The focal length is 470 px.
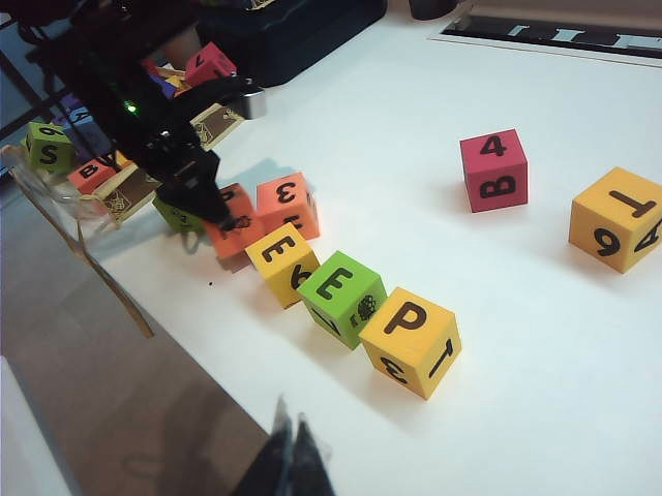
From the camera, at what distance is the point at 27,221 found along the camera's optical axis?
2223 millimetres

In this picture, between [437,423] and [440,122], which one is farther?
[440,122]

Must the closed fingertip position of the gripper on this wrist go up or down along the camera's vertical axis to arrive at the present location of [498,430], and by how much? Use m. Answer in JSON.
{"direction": "down", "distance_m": 0.087}

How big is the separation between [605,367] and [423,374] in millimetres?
125

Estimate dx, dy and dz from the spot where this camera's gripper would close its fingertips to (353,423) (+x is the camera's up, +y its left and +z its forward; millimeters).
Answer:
(-94, -21, 254)

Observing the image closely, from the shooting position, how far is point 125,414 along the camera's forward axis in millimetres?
1317

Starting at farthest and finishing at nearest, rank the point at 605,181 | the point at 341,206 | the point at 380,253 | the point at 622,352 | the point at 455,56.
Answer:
1. the point at 455,56
2. the point at 341,206
3. the point at 380,253
4. the point at 605,181
5. the point at 622,352

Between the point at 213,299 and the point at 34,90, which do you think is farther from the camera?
the point at 34,90

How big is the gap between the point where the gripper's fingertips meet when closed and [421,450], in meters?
0.258

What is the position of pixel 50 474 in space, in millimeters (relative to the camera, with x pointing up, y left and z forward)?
(-195, 244, 400)

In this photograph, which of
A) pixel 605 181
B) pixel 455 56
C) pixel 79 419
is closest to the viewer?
pixel 605 181

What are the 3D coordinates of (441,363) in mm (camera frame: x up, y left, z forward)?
(-84, -75, 339)

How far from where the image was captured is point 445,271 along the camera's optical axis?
0.417 metres

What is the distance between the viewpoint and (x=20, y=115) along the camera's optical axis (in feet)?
8.309

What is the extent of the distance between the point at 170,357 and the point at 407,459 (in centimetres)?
123.0

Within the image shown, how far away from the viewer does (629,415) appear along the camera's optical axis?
0.300 m

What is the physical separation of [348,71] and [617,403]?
1.879ft

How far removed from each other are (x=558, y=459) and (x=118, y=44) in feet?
1.374

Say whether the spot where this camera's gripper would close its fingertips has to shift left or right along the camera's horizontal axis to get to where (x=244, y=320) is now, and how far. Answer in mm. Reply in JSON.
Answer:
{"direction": "left", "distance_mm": 79}

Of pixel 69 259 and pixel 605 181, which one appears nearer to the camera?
pixel 605 181

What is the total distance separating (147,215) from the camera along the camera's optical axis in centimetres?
61.2

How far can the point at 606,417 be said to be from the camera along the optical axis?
30.4 cm

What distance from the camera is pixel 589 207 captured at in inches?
14.04

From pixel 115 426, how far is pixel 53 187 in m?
0.866

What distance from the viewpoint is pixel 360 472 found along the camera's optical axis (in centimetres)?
32.5

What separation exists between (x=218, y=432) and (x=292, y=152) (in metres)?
0.868

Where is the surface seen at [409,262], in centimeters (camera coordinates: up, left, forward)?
(-1.5, -6.7, 43.5)
